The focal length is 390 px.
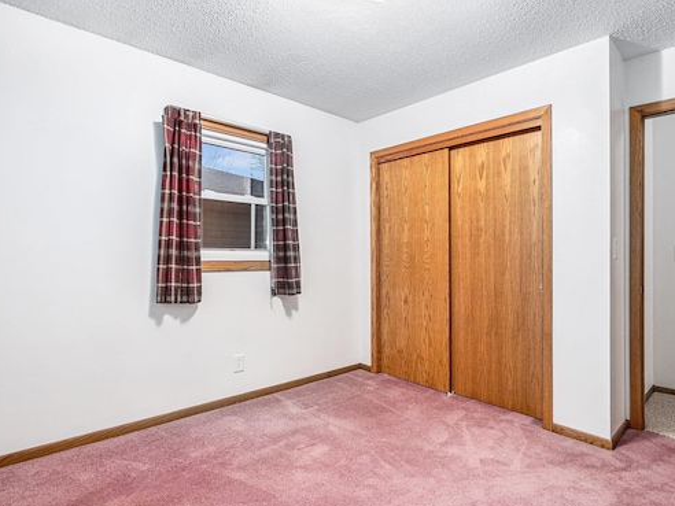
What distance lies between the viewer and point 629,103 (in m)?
2.38

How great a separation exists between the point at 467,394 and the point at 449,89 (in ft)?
7.59

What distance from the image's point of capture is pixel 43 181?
2.19 m

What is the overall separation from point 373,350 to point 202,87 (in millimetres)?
2545

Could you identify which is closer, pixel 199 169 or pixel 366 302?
pixel 199 169

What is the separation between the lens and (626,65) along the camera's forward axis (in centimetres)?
242

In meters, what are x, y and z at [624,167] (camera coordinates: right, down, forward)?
(1.76, -0.52, 2.32)

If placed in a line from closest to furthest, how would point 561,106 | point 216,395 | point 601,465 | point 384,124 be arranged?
point 601,465 → point 561,106 → point 216,395 → point 384,124

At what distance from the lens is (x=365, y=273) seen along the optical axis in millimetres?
3734

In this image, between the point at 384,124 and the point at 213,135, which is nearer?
the point at 213,135

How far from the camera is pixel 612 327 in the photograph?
2.16 m

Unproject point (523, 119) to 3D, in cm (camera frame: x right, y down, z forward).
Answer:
(121, -86, 250)

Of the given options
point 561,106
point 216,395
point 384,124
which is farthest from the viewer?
point 384,124

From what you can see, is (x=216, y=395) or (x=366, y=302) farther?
(x=366, y=302)

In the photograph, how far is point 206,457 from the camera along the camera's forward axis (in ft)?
6.97

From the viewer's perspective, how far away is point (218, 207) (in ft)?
9.66

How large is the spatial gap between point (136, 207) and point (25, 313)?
798 millimetres

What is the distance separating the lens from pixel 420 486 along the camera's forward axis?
5.89ft

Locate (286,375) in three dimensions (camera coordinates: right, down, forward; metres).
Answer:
(-0.41, 0.99, 3.19)

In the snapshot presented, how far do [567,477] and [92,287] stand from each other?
2703 millimetres

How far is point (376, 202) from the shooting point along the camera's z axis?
3.62 metres

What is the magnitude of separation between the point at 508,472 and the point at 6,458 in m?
2.53

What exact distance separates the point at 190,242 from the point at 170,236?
0.39 feet
